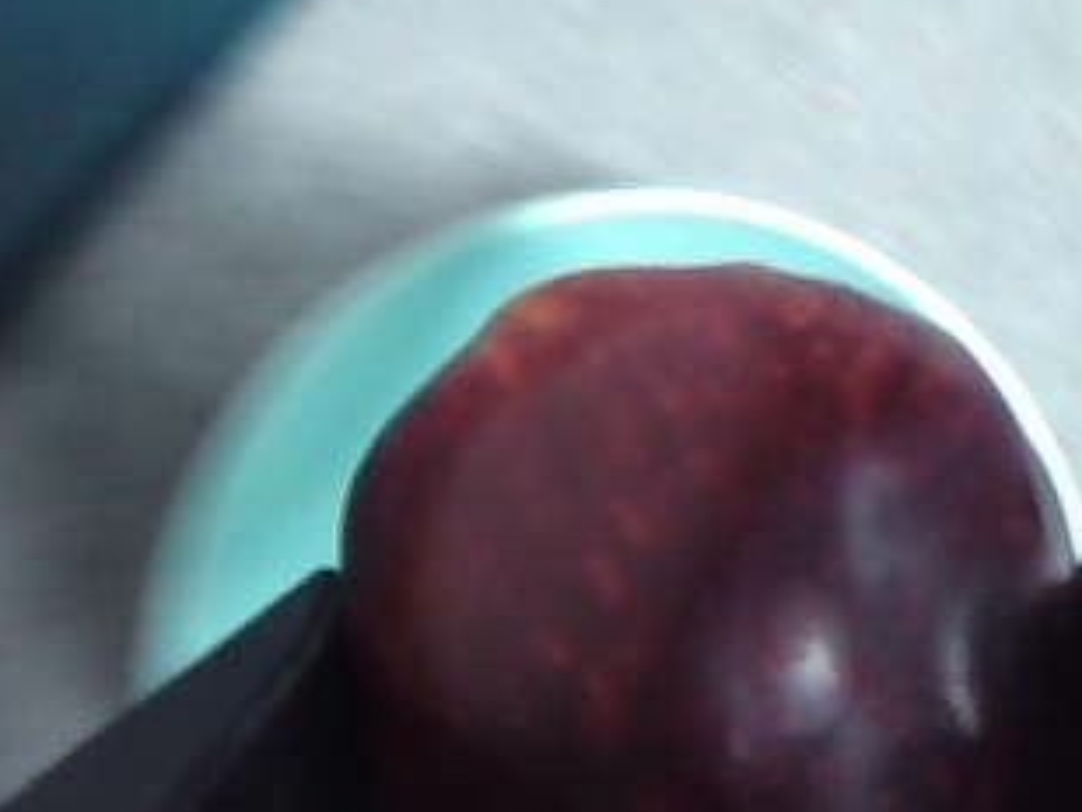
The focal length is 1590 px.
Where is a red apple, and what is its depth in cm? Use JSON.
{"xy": [719, 782], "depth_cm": 9.8}
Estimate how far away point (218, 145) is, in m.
0.27
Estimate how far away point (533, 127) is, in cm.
28.3
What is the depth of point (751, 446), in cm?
10.4
